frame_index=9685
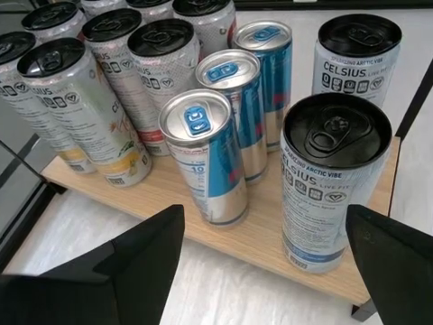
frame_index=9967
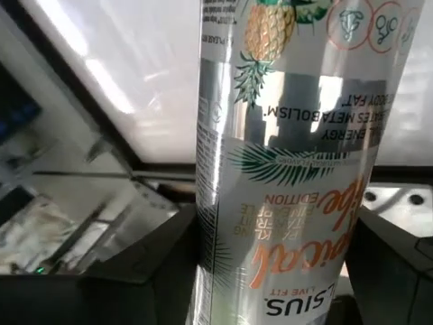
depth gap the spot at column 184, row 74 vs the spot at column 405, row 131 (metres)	0.066
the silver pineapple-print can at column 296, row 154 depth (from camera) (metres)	0.067
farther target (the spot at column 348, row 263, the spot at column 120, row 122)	spot at column 120, row 122
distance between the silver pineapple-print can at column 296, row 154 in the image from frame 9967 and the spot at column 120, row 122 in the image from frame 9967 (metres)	0.321
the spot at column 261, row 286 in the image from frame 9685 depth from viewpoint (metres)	0.294
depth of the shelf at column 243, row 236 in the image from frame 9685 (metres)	0.284
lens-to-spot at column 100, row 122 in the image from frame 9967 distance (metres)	0.353
